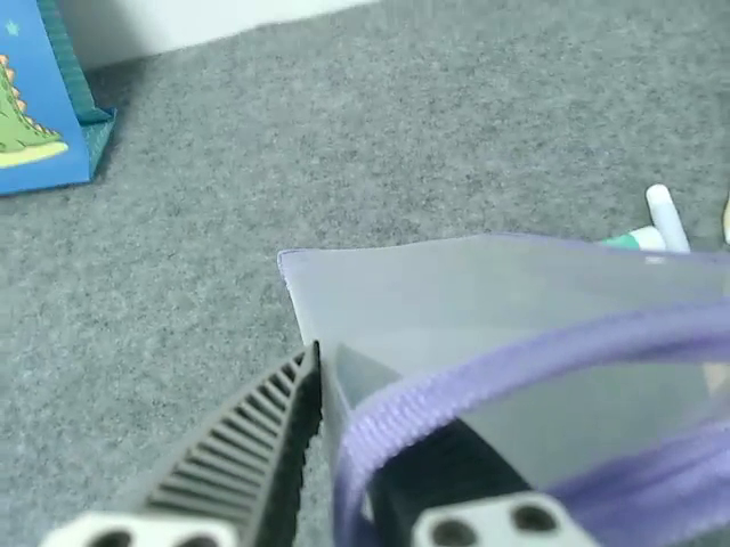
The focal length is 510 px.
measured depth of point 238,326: 0.307 m
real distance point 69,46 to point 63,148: 0.074 m
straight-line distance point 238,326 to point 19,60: 0.250 m
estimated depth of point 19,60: 0.359 m
